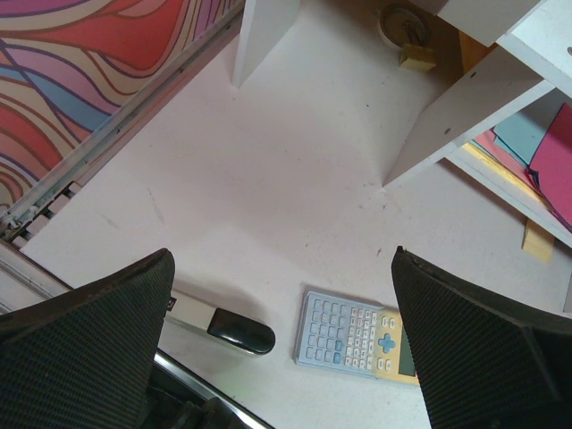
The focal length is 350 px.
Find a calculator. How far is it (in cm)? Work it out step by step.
Location: (354, 337)
Endpoints: (355, 373), (367, 304)
Apparent span = √((367 − 355)² + (373 − 304)²) = 70 px
Real span ≈ 7.7 cm
Depth = focal length × real span / apparent span = 350 × 7.7 / 70 = 38.5 cm
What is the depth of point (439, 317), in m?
0.103
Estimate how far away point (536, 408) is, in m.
0.067
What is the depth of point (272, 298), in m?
0.400
